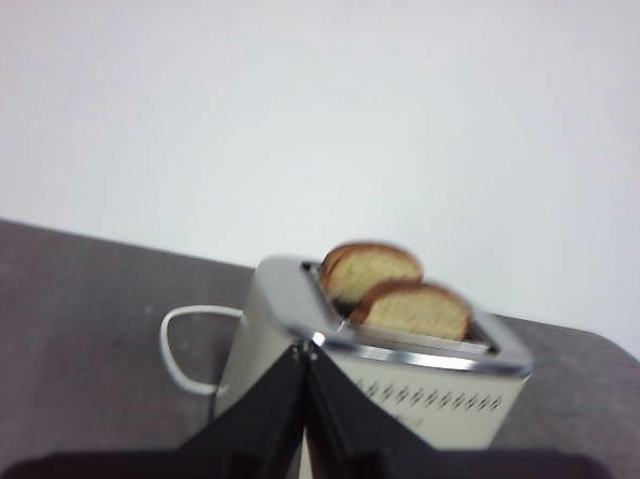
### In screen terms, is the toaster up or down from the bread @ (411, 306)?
down

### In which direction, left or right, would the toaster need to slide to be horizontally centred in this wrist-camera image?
left

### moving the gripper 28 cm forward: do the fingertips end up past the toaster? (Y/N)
Y

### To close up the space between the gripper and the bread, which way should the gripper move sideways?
right

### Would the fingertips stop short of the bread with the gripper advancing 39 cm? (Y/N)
N

